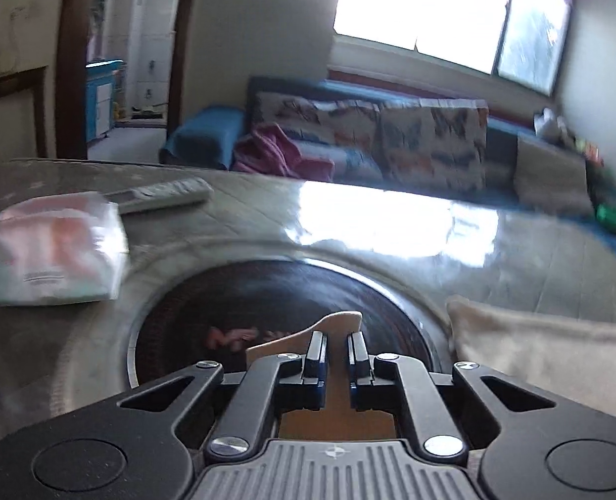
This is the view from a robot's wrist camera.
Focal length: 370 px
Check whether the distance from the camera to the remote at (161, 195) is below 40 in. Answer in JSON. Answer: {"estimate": true}
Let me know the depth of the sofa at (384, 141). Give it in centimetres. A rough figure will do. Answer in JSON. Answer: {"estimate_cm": 175}
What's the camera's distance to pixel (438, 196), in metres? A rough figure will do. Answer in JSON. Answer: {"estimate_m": 1.63}
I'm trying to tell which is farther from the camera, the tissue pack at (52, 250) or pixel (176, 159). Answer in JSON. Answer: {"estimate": "pixel (176, 159)"}
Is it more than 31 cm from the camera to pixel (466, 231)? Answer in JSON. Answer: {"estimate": true}
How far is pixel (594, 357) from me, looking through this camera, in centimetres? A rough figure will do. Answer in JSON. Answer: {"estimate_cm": 27}
